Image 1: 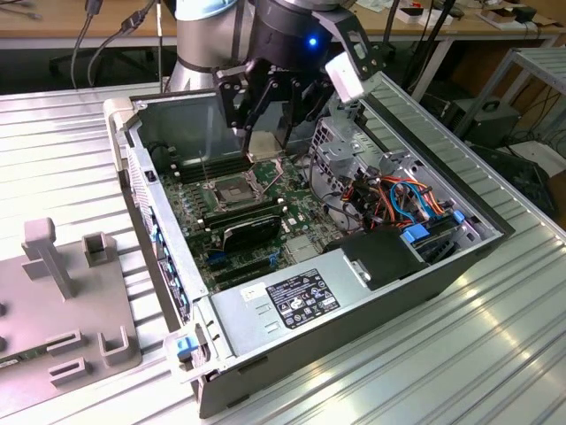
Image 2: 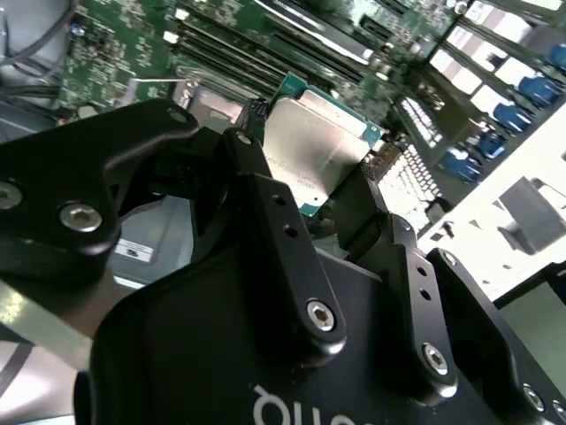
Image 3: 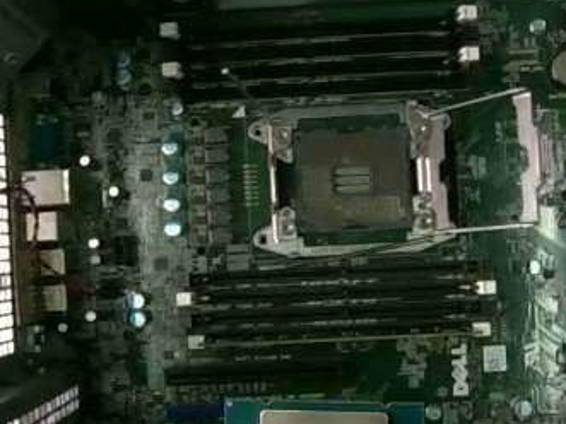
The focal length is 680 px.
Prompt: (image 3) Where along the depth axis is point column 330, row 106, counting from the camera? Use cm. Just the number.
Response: 35.0

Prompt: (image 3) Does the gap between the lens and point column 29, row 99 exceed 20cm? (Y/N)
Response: Y

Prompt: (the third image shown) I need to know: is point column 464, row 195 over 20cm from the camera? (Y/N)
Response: Y

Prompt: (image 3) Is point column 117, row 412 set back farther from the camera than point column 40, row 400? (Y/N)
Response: Y

